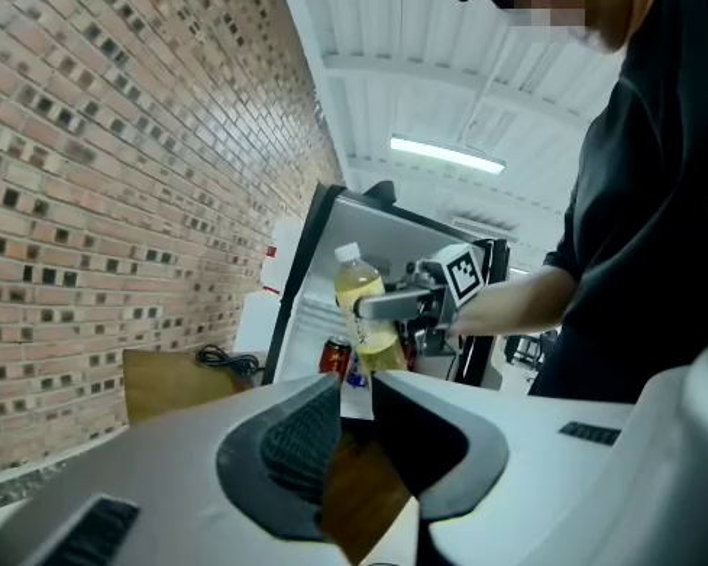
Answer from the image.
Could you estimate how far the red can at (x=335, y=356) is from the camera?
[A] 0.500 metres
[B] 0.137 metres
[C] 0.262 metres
A
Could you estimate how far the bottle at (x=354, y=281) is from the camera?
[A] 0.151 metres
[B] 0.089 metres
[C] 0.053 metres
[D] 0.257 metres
D
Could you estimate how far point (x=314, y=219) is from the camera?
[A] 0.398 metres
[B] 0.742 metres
A
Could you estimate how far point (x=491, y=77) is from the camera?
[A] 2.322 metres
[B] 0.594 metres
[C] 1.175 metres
C
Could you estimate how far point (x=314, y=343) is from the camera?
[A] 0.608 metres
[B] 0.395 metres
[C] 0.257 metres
A
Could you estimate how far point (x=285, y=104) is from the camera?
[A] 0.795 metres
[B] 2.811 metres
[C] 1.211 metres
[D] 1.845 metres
C
